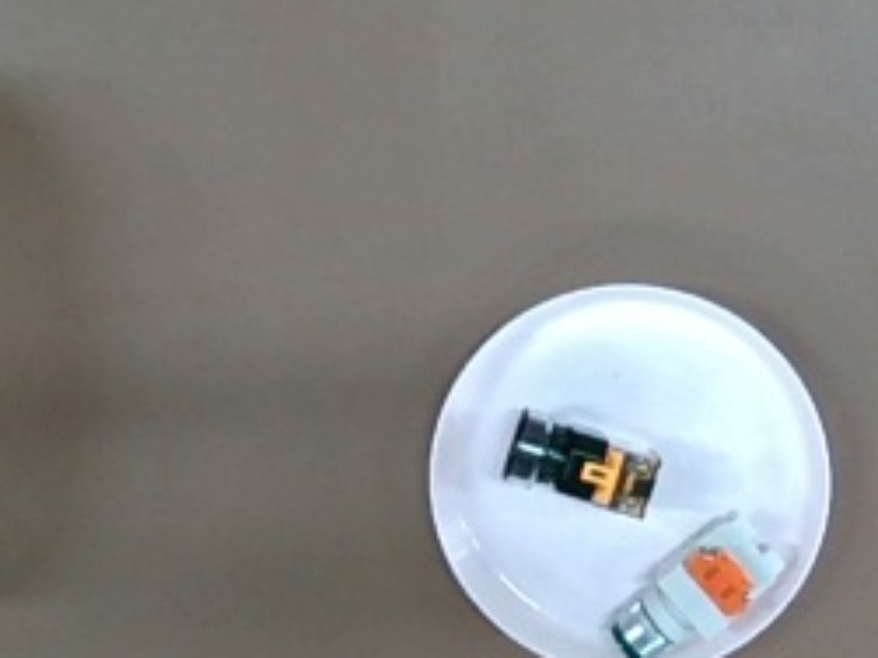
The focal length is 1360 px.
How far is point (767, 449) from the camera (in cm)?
63.2
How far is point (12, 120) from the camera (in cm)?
63.1
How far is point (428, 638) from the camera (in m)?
0.659
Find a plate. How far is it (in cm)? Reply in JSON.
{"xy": [655, 369], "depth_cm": 62.9}
